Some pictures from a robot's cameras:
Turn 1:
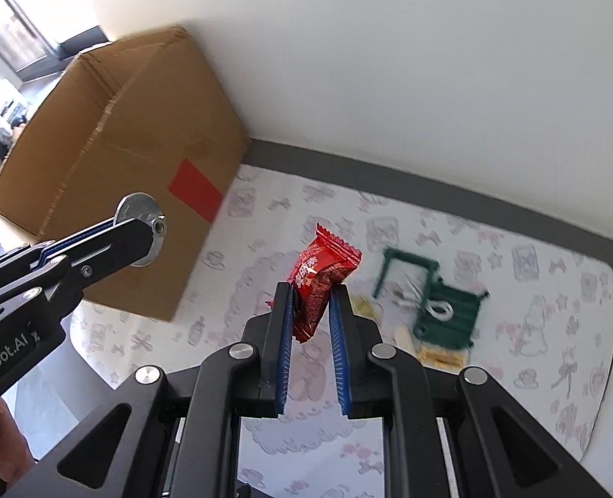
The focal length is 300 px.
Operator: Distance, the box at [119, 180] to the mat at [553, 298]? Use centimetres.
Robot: about 49.9 cm
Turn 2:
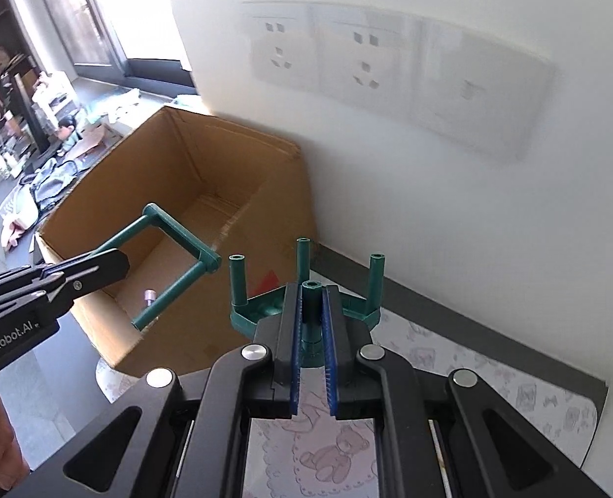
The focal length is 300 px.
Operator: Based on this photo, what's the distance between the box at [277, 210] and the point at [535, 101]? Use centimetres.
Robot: about 26.1 cm
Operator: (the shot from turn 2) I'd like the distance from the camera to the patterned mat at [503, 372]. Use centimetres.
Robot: about 34.5 cm
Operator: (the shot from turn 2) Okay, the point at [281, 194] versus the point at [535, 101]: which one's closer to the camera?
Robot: the point at [535, 101]
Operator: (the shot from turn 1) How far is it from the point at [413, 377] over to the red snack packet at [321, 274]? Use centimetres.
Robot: about 5.6 cm
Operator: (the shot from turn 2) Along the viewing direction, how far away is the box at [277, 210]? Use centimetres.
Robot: about 31.8 cm
